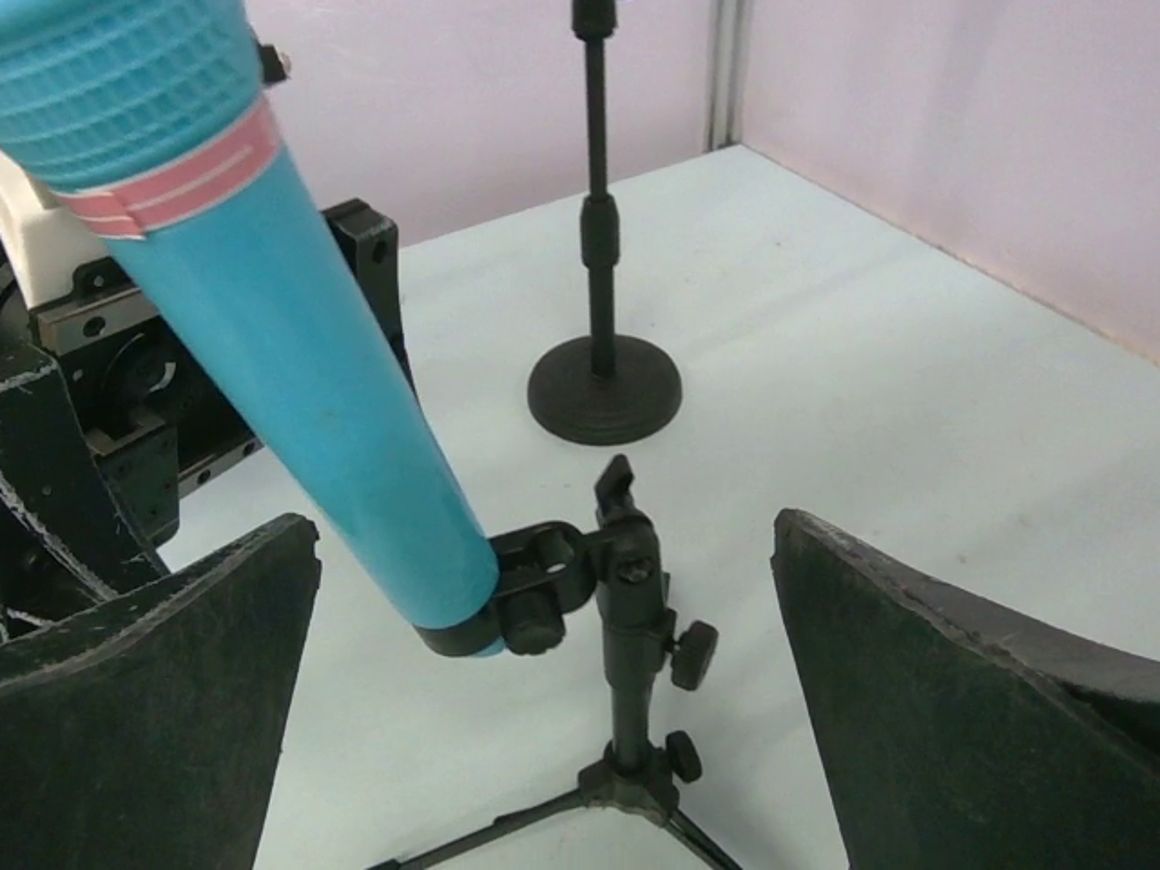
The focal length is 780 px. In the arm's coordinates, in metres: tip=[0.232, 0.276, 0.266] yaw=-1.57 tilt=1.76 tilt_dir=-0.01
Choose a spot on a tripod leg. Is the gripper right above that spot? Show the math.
Tripod leg: at (510, 823)
Spot straight below the gripper: below the picture
Gap right in the picture ≈ -0.034 m
Gap up in the picture ≈ 0.051 m
Picture right, in the arm's axes = (cos(yaw), sin(yaw)) = (cos(-1.57), sin(-1.57)) = (0.001, -1.000)
Picture up, in the arm's axes = (-sin(yaw), cos(yaw)) = (1.000, 0.001)
Move = gap right × picture right + gap up × picture up = -0.034 × (0.001, -1.000) + 0.051 × (1.000, 0.001) = (0.051, 0.034) m
Goal = tip + move = (0.232, 0.276) + (0.051, 0.034) = (0.283, 0.310) m
Length of the move = √(0.051² + 0.034²) = 0.061 m
Lined up (within 0.02 m)? 0.061 ≥ 0.02, so no
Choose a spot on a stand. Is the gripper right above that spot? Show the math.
Stand: at (606, 388)
Spot straight below the gripper: below the picture
Gap right in the picture ≈ 0.024 m
Gap up in the picture ≈ 0.334 m
Picture right, in the arm's axes = (cos(yaw), sin(yaw)) = (cos(-1.57), sin(-1.57)) = (0.001, -1.000)
Picture up, in the arm's axes = (-sin(yaw), cos(yaw)) = (1.000, 0.001)
Move = gap right × picture right + gap up × picture up = 0.024 × (0.001, -1.000) + 0.334 × (1.000, 0.001) = (0.334, -0.024) m
Goal = tip + move = (0.232, 0.276) + (0.334, -0.024) = (0.566, 0.252) m
Length of the move = √(0.334² + (-0.024)²) = 0.335 m
Lined up (within 0.02 m)? 0.335 ≥ 0.02, so no
